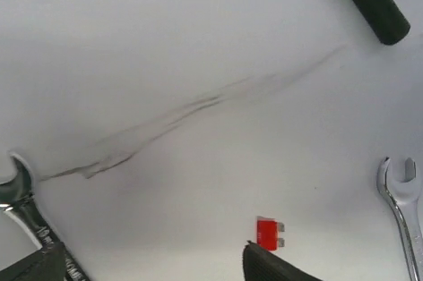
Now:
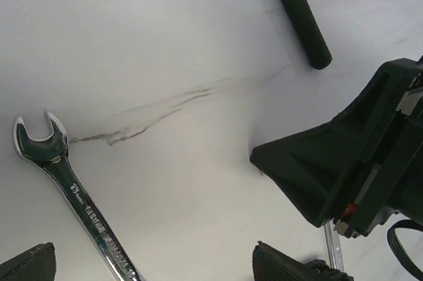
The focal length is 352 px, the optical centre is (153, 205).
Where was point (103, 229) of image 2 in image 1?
[77, 274]
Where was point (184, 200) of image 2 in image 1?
[184, 233]
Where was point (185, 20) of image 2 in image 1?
[182, 17]
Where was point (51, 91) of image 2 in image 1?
[16, 128]
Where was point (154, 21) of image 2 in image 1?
[141, 26]
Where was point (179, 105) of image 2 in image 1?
[176, 121]
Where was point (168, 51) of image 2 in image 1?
[159, 59]
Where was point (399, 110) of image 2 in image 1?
moved
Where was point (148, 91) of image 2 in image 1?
[134, 111]
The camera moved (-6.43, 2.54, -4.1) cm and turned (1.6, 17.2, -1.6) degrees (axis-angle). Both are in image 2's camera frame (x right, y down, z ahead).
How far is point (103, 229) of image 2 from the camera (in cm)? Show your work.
In image 1: (77, 274)
Lens distortion: small
With the camera's turn undone = (77, 274) rotated by (-1.6, -17.2, 1.6) degrees = (-49, 289)
Disparity in x = -49 − 103 = -152 px
Pixels from centre = -49 − 153 = -202 px
Depth = (focal length × move right − pixels from centre × move ahead) ÷ disparity = (352 × (-6.43) − (-202) × (-4.1)) ÷ (-152) = (-2263.36 − 828.2) ÷ (-152) = -3091.56 ÷ (-152) = 20.3 cm
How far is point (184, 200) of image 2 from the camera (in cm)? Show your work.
In image 1: (184, 233)
Lens distortion: small
With the camera's turn undone = (184, 233) rotated by (-1.6, -17.2, 1.6) degrees = (76, 243)
Disparity in x = 76 − 184 = -108 px
Pixels from centre = 76 − 153 = -77 px
Depth = (focal length × move right − pixels from centre × move ahead) ÷ disparity = (352 × (-6.43) − (-77) × (-4.1)) ÷ (-108) = (-2263.36 − 315.7) ÷ (-108) = -2579.06 ÷ (-108) = 23.9 cm
